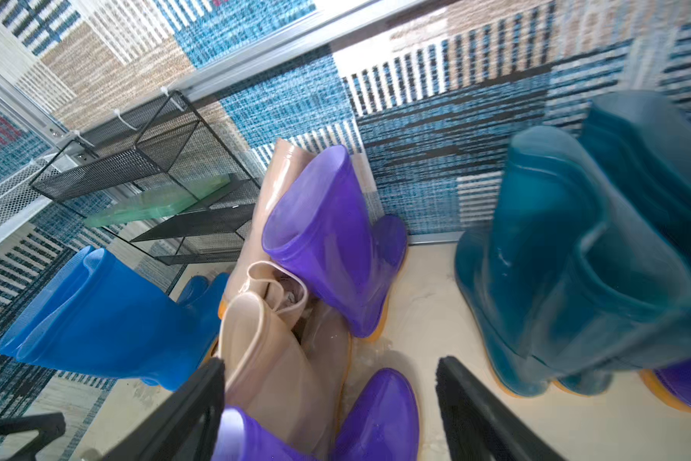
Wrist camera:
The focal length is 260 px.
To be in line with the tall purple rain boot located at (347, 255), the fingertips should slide 1.8 centimeters to the right.
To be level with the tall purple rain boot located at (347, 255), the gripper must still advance 22.7 centimeters.
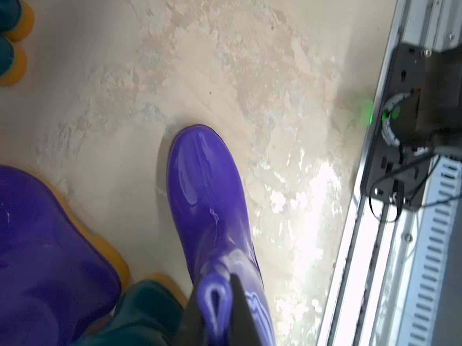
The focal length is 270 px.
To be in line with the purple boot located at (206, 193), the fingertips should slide 1.6 centimeters to the left.
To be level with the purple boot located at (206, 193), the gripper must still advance 16.5 centimeters.
